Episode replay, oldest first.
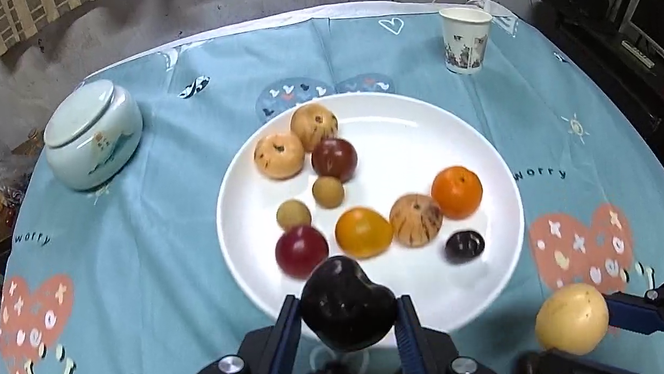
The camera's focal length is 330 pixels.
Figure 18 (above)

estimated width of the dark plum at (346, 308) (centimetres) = 3.5
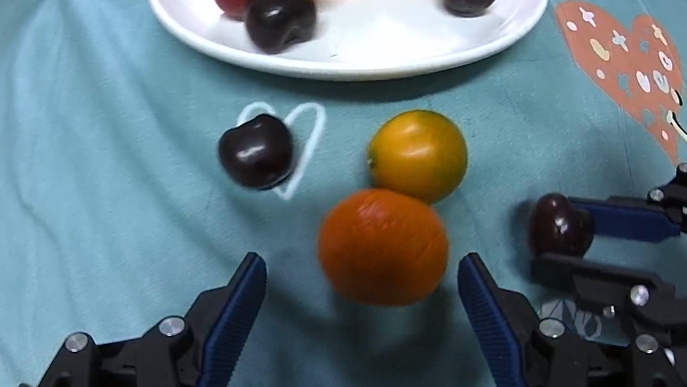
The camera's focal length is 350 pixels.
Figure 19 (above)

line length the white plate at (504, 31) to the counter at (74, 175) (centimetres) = 23.6
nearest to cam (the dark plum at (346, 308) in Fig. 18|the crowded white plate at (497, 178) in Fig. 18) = dark plum
